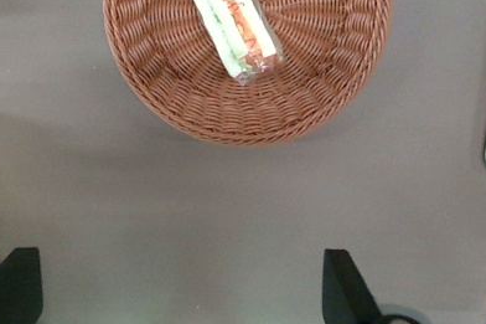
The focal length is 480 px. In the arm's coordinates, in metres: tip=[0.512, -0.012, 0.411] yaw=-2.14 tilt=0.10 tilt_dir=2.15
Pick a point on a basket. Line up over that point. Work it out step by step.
Basket: at (316, 90)
Going straight down, the gripper lands at: (223, 58)
Error right in the image ~ 0.104 m
Error up in the image ~ -0.033 m
Image right, in the arm's axes = (cos(yaw), sin(yaw)) = (cos(-2.14), sin(-2.14)) = (-0.539, -0.842)
Image up, in the arm's axes = (-sin(yaw), cos(yaw)) = (0.842, -0.539)
Move = error right * image right + error up * image up = 0.104 * (-0.539, -0.842) + (-0.033) * (0.842, -0.539) = (-0.084, -0.070) m
Target = tip + move = (0.512, -0.012) + (-0.084, -0.070) = (0.428, -0.082) m
Length of the move = sqrt((-0.084)**2 + (-0.070)**2) = 0.109 m
Already lined up (within 0.02 m)? 0.109 >= 0.02, so no
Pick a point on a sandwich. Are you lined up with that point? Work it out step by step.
Sandwich: at (232, 13)
Going straight down, the gripper lands at: (223, 58)
Error right in the image ~ 0.011 m
Error up in the image ~ 0.057 m
Image right, in the arm's axes = (cos(yaw), sin(yaw)) = (cos(-2.14), sin(-2.14)) = (-0.539, -0.842)
Image up, in the arm's axes = (-sin(yaw), cos(yaw)) = (0.842, -0.539)
Move = error right * image right + error up * image up = 0.011 * (-0.539, -0.842) + 0.057 * (0.842, -0.539) = (0.042, -0.040) m
Target = tip + move = (0.512, -0.012) + (0.042, -0.040) = (0.554, -0.052) m
Length of the move = sqrt(0.042**2 + (-0.040)**2) = 0.058 m
Lined up (within 0.02 m)? 0.058 >= 0.02, so no
